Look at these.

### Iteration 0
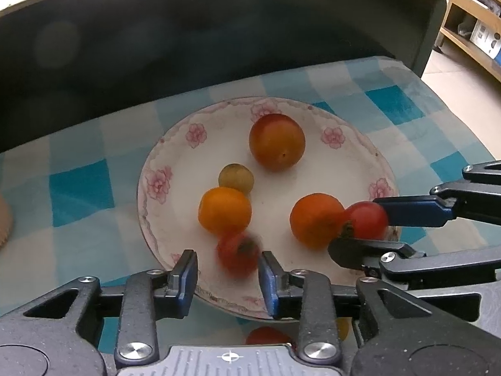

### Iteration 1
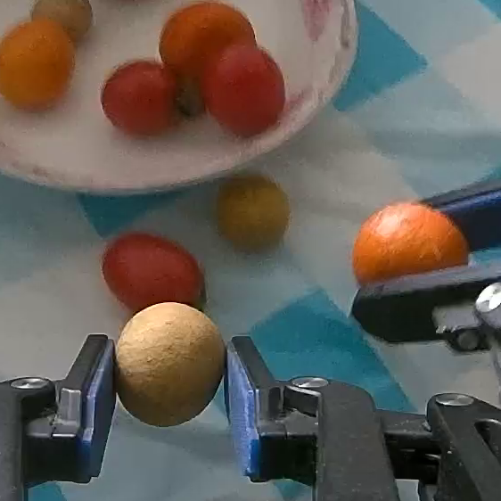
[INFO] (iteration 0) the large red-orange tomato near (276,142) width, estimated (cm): 4.3
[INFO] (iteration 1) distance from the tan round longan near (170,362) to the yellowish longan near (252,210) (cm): 8.9
